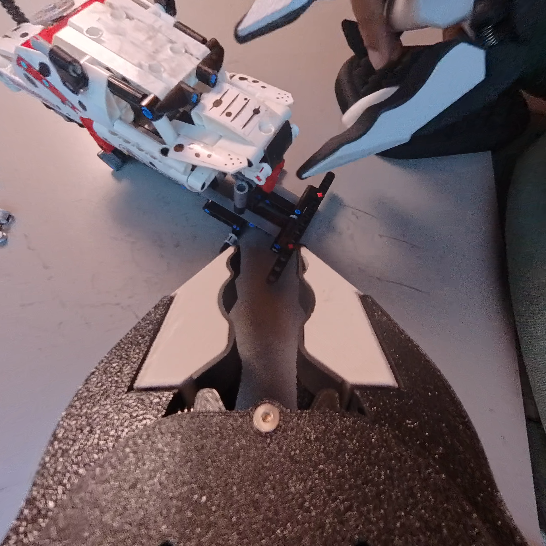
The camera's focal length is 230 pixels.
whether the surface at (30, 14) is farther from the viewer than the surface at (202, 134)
yep
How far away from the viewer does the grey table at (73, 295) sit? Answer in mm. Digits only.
151
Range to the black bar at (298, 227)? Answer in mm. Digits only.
166
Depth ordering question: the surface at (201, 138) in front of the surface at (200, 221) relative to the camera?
yep
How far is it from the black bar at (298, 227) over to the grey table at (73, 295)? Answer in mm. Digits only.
158
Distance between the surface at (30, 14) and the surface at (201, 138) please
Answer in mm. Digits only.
299
